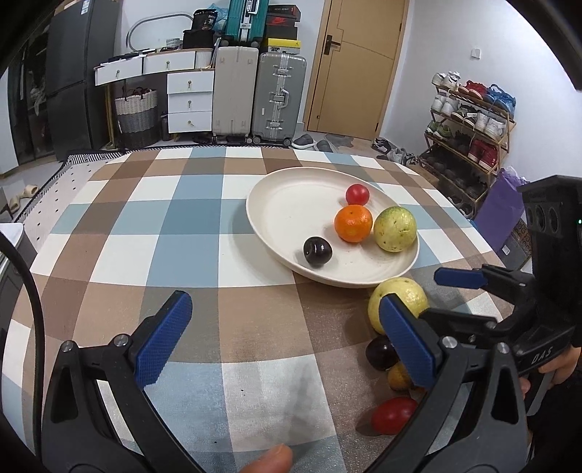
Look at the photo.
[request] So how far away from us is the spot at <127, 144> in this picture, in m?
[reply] 1.335
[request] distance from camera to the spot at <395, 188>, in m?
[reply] 0.373
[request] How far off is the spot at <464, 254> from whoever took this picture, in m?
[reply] 0.255
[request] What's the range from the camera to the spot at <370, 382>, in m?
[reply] 0.125
